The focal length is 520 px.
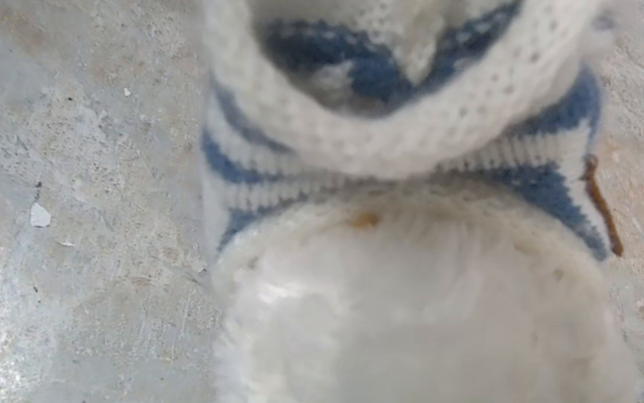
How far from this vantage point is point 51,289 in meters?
0.204

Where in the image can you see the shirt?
[395,131]

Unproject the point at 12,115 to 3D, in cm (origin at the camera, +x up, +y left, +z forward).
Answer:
(3.1, 11.4, 22.1)

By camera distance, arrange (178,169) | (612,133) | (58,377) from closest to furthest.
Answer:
(58,377)
(178,169)
(612,133)

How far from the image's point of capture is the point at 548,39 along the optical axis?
0.062 meters

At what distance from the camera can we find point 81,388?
0.641 ft

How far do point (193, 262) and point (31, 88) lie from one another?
90 mm

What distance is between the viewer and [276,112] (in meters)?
0.067

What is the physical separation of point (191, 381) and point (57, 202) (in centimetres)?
8.0

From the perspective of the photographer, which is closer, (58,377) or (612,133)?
(58,377)

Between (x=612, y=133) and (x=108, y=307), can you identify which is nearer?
(x=108, y=307)

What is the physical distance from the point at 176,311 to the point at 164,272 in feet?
0.048

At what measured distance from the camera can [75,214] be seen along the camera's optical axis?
0.696ft

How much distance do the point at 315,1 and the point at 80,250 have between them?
166mm

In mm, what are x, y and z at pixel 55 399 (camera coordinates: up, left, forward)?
(-61, 86, 194)

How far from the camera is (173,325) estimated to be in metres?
0.204

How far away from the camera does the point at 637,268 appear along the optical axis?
0.235 meters

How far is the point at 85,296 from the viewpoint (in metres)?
0.204
